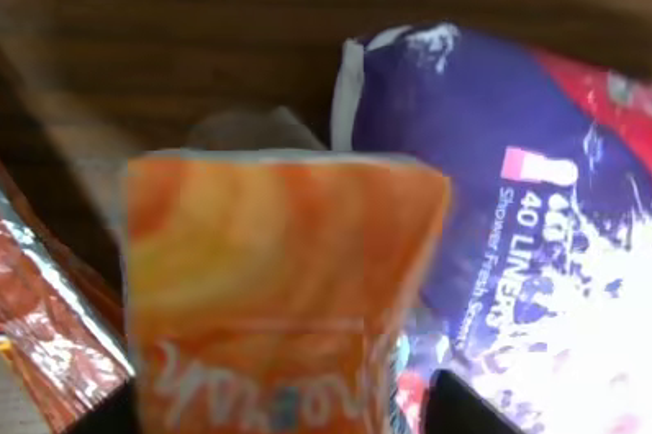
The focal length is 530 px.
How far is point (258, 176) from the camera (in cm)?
7.2
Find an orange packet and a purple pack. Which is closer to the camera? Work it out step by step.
Orange packet: at (277, 308), depth ≈ 7.3 cm
Purple pack: at (580, 244), depth ≈ 10.7 cm
Comparison: 7.3 < 10.7
Closer to the camera: orange packet
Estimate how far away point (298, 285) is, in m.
0.07
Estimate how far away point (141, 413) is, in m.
0.07
